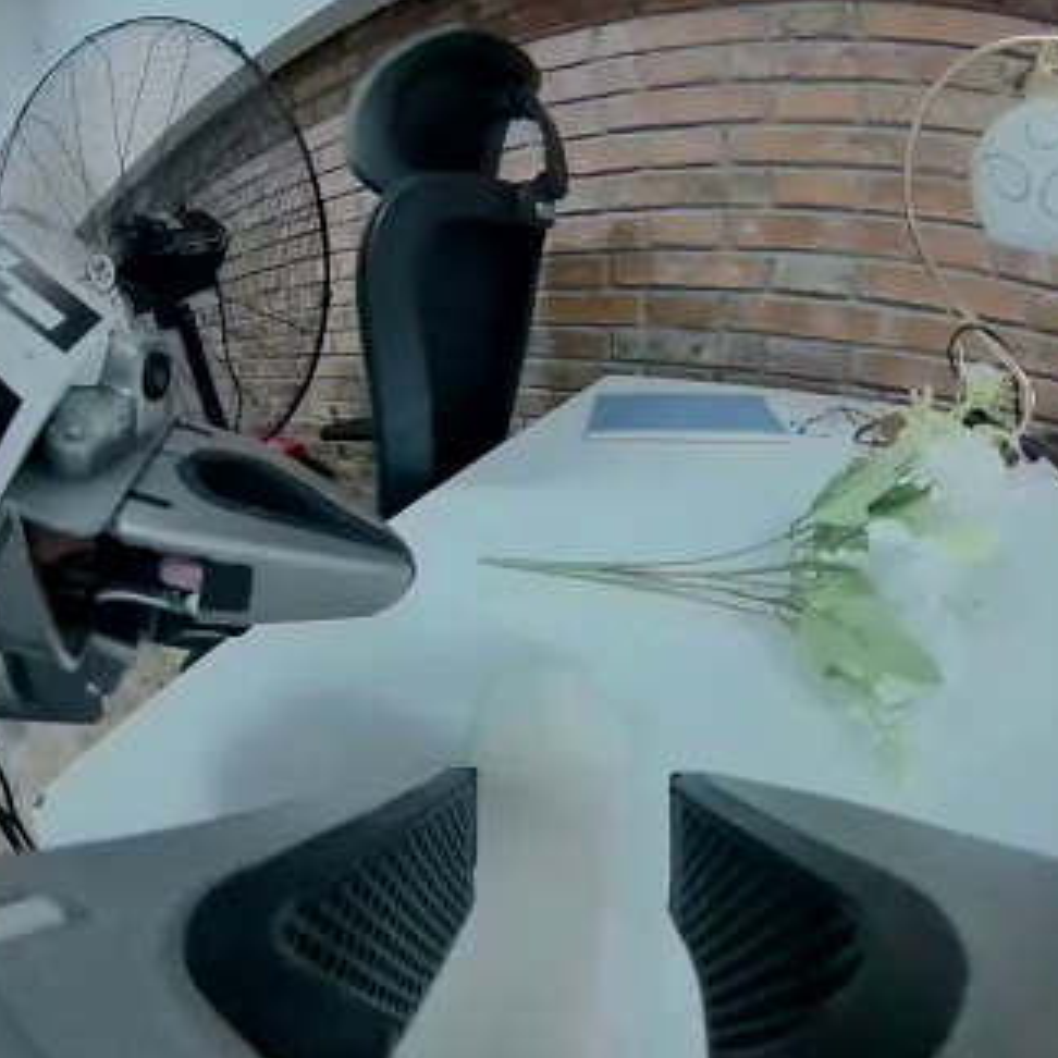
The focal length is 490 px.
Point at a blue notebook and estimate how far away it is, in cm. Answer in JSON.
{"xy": [641, 416], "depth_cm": 56.2}
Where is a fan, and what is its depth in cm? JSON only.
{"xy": [207, 151], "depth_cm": 92.5}
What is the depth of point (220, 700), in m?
0.241
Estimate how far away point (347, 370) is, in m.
1.121
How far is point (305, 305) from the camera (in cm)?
107.9
